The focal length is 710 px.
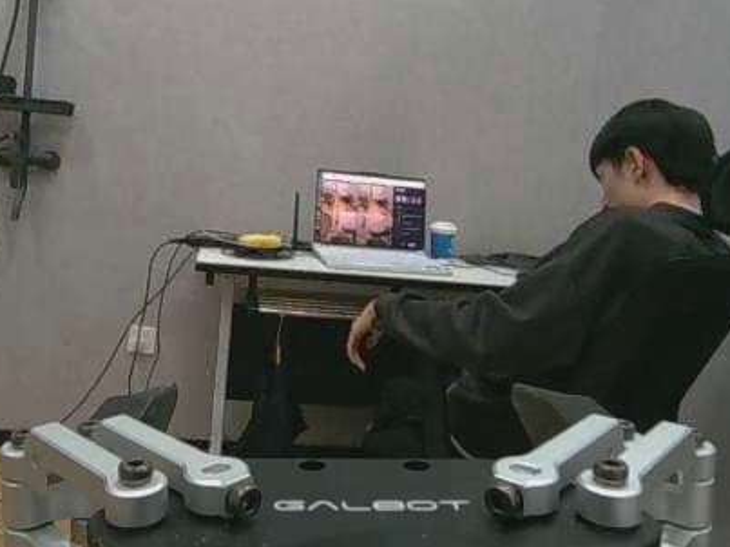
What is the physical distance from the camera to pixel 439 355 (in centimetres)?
124.9

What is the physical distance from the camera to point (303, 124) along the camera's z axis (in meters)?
2.250

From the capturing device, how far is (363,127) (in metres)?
2.285

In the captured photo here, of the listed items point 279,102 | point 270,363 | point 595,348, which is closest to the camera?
point 595,348

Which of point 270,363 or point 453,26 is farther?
point 453,26

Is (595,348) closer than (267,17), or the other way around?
(595,348)

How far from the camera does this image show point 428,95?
230.7 cm

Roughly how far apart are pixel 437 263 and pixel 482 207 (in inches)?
15.36

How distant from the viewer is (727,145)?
1.749 m

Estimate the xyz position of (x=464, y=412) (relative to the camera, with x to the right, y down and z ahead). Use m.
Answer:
(0.191, 0.266, 1.408)

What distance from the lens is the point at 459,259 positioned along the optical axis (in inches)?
90.01

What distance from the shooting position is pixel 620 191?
1330 mm

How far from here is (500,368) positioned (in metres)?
1.187

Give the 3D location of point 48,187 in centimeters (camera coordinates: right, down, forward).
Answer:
(-98.7, -26.8, 213.8)

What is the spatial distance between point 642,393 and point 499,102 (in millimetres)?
1372

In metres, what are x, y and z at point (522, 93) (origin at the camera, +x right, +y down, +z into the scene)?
(0.519, -0.598, 2.362)

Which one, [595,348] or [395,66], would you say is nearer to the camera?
[595,348]

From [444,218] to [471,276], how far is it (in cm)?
41.6

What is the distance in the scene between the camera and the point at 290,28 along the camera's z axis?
2.193 m

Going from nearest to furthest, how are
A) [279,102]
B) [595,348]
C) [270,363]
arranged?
[595,348]
[270,363]
[279,102]

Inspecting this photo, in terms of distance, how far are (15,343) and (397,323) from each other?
1457 mm

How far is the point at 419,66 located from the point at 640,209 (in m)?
1.274

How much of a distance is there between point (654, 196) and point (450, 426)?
1.885 feet
